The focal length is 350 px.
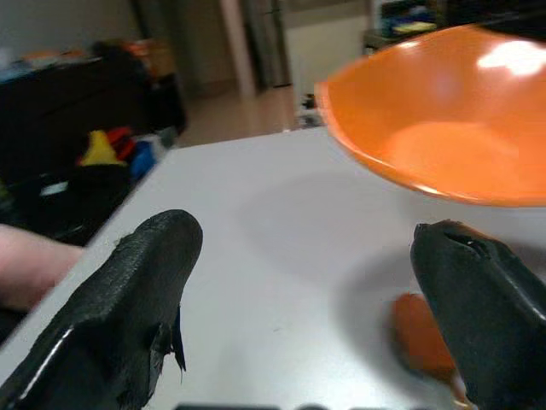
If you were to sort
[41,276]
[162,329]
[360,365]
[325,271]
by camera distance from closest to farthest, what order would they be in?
1. [162,329]
2. [360,365]
3. [325,271]
4. [41,276]

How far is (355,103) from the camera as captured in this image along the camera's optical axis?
10.08 inches

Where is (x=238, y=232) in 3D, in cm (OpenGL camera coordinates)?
(-4.0, -2.7, -36.4)

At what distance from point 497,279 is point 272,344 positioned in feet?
0.631

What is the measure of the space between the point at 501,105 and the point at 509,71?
0.027 meters

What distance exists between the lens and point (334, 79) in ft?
0.834

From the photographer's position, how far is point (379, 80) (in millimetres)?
272

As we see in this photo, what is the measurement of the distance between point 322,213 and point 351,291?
11.9 centimetres

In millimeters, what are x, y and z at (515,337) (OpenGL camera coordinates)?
(43, -23, -62)

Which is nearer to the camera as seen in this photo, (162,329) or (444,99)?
(162,329)

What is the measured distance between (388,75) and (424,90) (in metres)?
0.032

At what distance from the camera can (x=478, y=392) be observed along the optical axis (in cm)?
7.2

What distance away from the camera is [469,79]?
26.9 centimetres

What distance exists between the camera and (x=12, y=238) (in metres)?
0.557

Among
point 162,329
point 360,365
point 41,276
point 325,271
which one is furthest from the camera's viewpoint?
point 41,276

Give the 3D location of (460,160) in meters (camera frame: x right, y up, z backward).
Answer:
(0.123, 0.032, -0.231)

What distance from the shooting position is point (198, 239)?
3.95 inches

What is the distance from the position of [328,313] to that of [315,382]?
0.174 feet

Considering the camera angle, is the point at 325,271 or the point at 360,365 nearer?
the point at 360,365

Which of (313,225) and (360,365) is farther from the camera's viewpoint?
(313,225)

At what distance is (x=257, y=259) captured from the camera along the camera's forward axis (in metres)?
0.320

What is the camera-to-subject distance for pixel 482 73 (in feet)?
0.869

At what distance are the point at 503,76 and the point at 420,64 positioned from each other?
61 millimetres
